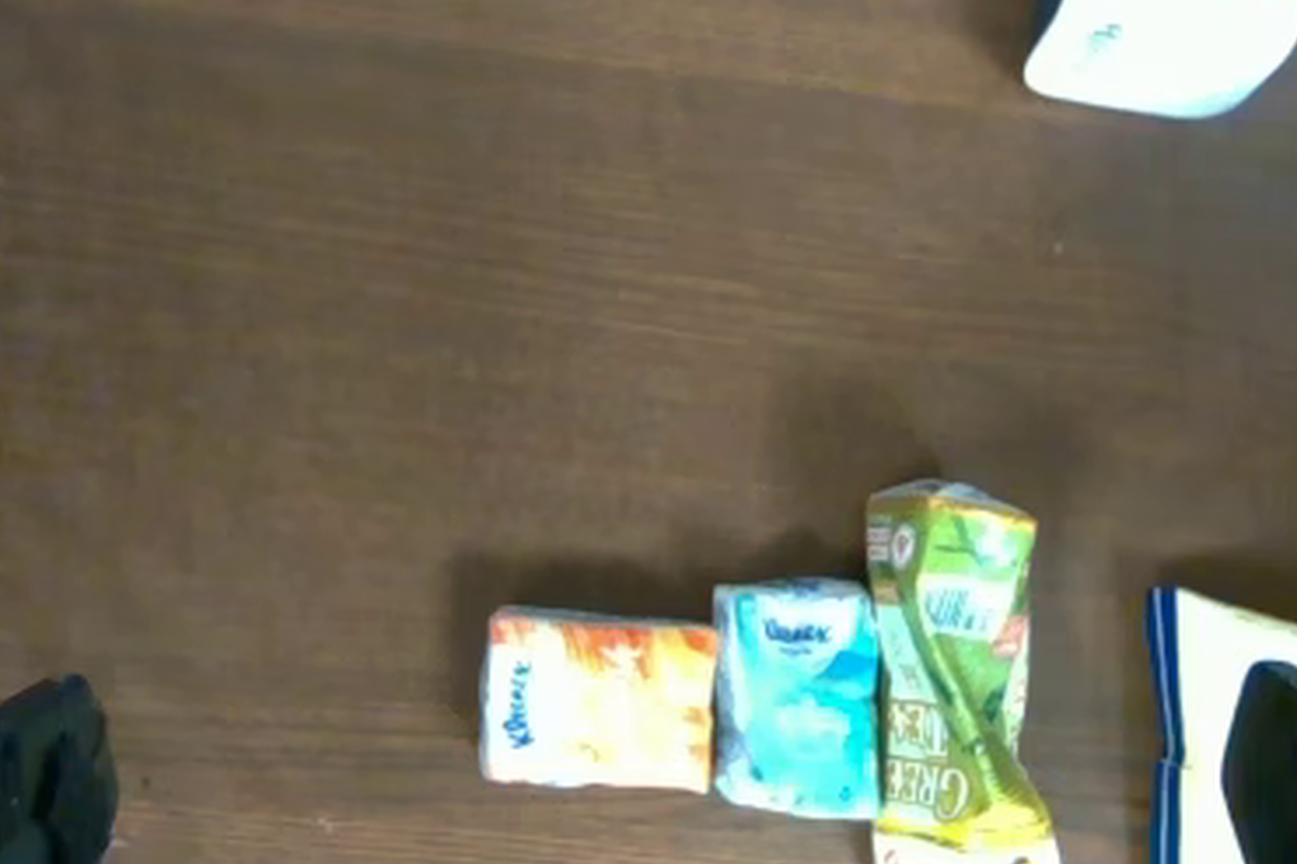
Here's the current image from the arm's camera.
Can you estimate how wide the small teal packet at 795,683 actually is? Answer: Somewhere near 51 mm.
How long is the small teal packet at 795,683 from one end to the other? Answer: Probably 72 mm.
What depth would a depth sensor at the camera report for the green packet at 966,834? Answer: Looks like 348 mm.
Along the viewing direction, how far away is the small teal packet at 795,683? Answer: 367 mm.
